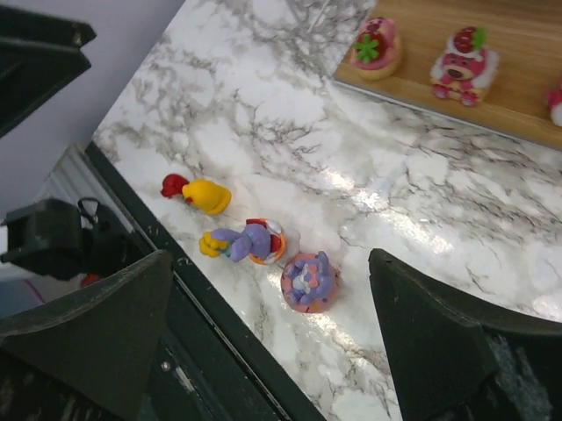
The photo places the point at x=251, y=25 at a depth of 52.0 cm.
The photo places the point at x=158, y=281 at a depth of 13.1 cm.
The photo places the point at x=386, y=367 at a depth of 31.8 cm.
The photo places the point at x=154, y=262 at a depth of 12.8 cm.
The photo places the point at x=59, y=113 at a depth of 61.5 cm.
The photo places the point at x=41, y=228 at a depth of 39.4 cm.
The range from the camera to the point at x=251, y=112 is 47.5 cm.
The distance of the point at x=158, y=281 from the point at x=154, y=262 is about 0.8 cm.
